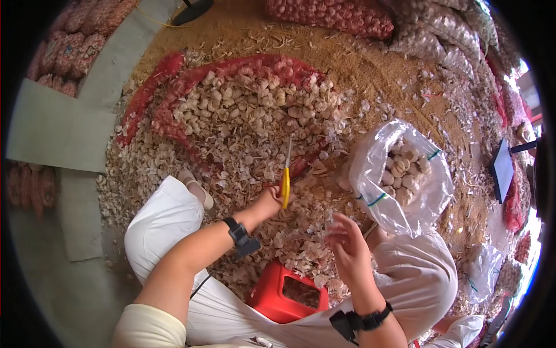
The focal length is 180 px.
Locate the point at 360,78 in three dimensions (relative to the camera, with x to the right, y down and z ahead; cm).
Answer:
(39.0, -46.6, 67.6)

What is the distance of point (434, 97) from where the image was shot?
60.4cm

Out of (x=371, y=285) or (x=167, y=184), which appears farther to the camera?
(x=167, y=184)

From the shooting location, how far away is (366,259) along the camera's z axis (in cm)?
24.1

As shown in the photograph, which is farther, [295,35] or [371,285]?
[295,35]

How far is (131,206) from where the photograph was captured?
835 mm

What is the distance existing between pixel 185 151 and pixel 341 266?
0.84 m

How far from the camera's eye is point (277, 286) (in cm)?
49.1

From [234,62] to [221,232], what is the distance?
69.0 cm

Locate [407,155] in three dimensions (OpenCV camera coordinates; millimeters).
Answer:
(387, -65, 424)

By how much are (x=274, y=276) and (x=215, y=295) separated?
0.26 meters

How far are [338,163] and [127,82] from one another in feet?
5.40

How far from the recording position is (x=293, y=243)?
64.4 centimetres

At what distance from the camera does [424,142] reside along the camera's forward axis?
0.35m

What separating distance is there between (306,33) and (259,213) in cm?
97.7

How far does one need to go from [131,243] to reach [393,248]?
679 millimetres

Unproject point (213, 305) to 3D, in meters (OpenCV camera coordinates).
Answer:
(-0.142, 0.284, 0.305)

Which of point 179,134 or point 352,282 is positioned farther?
point 179,134

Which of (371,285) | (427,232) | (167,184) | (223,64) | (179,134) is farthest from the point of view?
(179,134)

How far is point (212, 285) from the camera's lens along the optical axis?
370 mm

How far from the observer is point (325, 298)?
50.5 centimetres

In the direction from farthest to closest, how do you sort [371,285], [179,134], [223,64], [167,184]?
[179,134] → [223,64] → [167,184] → [371,285]

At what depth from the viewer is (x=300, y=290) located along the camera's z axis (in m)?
0.62
